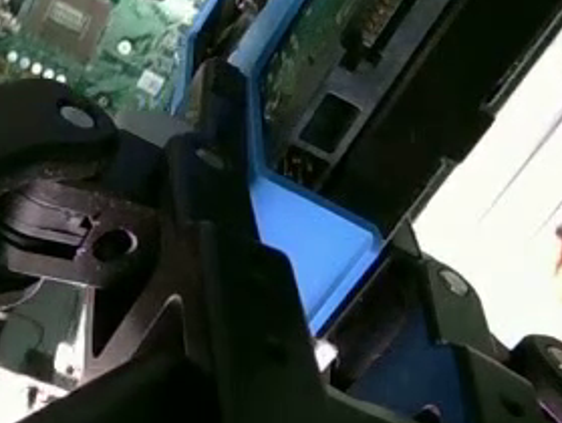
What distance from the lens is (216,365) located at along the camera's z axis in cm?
7.8

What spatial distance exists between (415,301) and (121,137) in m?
0.052

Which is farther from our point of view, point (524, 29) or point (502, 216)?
point (502, 216)

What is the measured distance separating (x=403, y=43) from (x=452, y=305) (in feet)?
0.137

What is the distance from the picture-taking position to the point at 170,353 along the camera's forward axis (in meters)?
0.086

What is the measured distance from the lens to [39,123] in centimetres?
10.1

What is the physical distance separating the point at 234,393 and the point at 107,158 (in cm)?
4.8

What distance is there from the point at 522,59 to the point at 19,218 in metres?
0.081

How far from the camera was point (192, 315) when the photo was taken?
0.288ft

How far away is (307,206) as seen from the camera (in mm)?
126

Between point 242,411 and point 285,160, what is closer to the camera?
point 242,411

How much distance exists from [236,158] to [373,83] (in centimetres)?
2.6

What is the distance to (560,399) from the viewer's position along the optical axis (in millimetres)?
119

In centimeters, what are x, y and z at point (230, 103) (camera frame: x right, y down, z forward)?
(-0.9, -1.9, 13.9)

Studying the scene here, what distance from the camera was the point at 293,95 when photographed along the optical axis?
0.466 feet

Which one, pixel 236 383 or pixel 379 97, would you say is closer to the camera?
pixel 236 383

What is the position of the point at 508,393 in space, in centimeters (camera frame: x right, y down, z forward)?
(2.8, 2.3, 10.2)

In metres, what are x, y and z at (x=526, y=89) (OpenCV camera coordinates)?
(0.151, -0.075, 0.500)

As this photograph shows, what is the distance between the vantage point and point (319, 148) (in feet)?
0.452

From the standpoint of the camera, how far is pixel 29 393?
0.372 metres

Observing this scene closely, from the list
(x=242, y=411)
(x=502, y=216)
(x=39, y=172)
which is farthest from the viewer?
(x=502, y=216)

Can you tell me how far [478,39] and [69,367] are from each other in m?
0.334

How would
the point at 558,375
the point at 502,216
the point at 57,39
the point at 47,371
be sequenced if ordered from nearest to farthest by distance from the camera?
1. the point at 558,375
2. the point at 47,371
3. the point at 57,39
4. the point at 502,216
